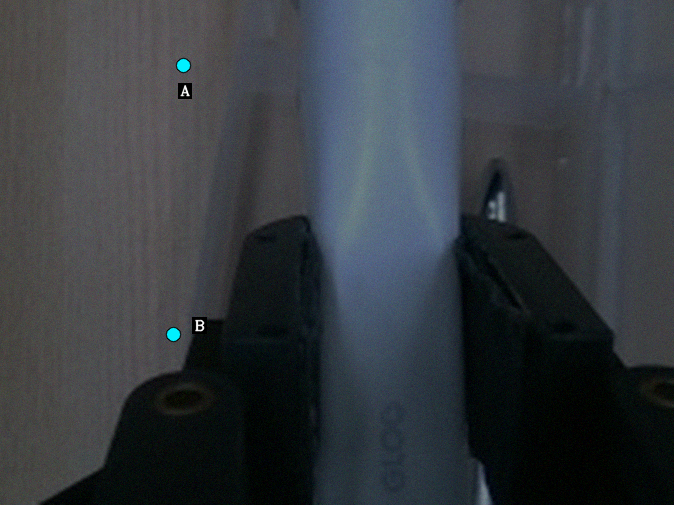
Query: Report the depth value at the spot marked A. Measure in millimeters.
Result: 157
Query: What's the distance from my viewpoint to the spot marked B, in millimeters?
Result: 147
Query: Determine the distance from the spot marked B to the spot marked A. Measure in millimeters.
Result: 58
